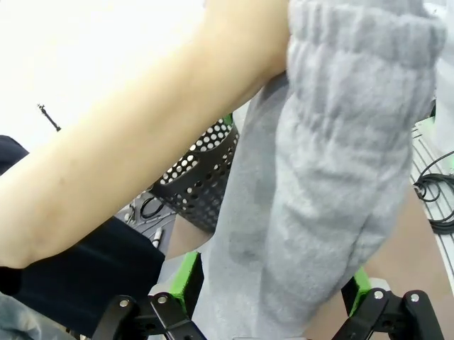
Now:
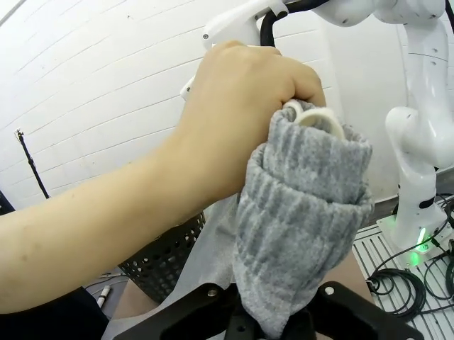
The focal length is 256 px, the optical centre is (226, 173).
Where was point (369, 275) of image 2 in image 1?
[414, 181]
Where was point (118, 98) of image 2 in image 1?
[130, 43]
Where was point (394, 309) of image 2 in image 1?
[442, 217]
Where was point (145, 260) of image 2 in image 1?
[189, 190]
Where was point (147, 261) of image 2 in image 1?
[191, 190]
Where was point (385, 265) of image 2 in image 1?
[429, 170]
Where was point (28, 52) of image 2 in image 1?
[27, 31]
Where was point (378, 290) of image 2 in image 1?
[425, 197]
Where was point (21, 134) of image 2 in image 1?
[42, 106]
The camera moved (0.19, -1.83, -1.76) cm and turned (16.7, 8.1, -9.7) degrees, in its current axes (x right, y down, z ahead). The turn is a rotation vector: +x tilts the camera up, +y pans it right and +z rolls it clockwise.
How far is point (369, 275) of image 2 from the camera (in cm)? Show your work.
Same point in image 1: (414, 181)
Lens distortion: too large to triangulate
Depth: about 59.0 cm
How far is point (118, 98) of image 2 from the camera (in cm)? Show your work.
Same point in image 1: (130, 43)
Lens distortion: too large to triangulate
Depth: about 163.5 cm
